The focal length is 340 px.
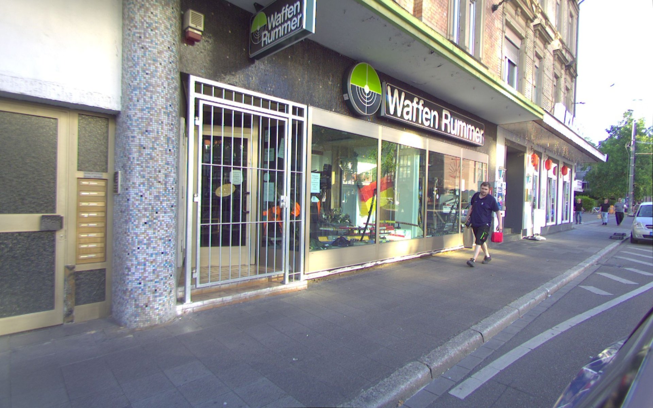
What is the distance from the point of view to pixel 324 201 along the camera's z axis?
298 inches

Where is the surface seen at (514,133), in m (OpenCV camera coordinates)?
(6.57, -2.20, 11.53)

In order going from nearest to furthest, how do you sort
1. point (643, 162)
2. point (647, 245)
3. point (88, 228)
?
point (88, 228)
point (647, 245)
point (643, 162)

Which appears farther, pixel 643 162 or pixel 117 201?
pixel 643 162

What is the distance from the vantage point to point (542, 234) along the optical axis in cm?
1392

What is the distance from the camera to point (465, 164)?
34.8 ft

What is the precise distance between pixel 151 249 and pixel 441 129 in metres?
6.34

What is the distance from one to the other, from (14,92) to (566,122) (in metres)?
15.2

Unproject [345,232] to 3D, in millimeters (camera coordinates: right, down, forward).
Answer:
(486, 633, 6978)

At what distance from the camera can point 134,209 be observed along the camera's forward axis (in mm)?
3473

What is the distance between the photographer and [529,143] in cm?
1276

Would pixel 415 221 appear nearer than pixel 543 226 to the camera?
Yes

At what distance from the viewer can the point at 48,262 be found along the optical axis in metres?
3.47

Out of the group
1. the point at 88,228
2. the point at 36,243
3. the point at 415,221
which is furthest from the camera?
the point at 415,221

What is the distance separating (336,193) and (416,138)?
2.07 m

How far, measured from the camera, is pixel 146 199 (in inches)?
137

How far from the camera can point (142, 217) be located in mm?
3497

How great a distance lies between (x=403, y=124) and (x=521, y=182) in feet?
27.1

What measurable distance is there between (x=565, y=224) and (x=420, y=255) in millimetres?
13570

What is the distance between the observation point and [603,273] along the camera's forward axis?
7134mm

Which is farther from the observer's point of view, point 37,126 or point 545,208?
point 545,208

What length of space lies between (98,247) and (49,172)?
88 centimetres

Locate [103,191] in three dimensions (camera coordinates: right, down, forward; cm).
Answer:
(-246, -9, 381)
